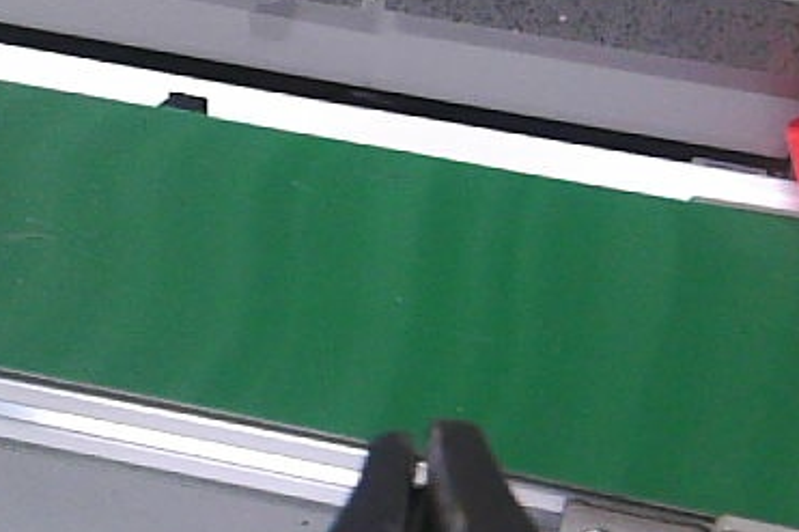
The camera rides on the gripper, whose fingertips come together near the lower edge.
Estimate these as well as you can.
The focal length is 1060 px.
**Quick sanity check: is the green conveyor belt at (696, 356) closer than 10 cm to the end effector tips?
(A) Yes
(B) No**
(B)

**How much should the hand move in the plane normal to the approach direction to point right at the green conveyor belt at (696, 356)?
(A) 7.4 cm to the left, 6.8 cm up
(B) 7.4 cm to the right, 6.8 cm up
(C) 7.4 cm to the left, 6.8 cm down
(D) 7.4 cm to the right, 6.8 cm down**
(D)

